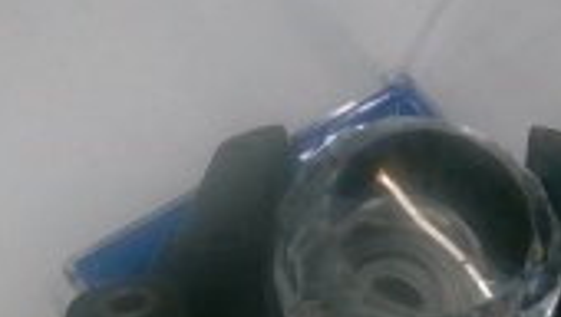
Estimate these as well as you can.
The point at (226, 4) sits 19.8 cm from the camera.
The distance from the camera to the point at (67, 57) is 19.0 cm.
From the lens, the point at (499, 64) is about 18.9 cm away.
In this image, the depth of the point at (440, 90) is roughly 18.5 cm.
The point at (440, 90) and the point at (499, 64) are 1.9 cm apart.
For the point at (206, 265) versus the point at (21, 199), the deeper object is the point at (21, 199).
